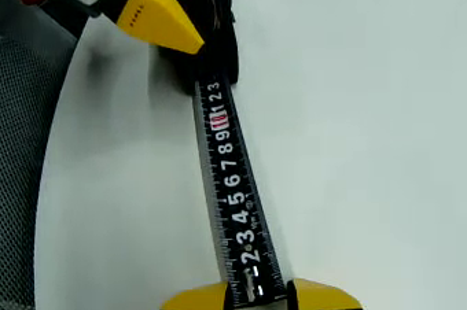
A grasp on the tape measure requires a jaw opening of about 2.5 cm.
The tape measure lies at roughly 12.6 cm from the camera.
